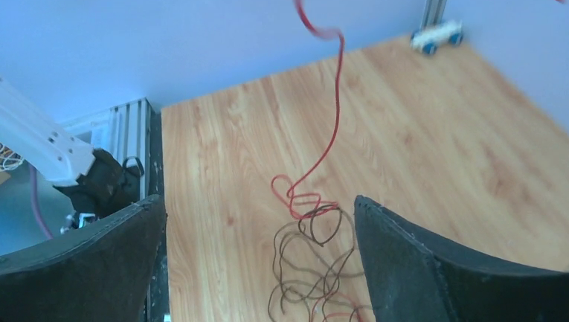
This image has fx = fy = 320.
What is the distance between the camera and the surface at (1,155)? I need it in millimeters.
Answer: 664
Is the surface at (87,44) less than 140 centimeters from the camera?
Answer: Yes.
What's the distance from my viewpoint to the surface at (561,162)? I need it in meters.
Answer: 0.523
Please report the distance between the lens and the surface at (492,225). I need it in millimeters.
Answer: 478
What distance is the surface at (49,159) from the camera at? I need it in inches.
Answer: 15.9
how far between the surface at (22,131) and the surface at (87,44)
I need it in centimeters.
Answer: 34.0
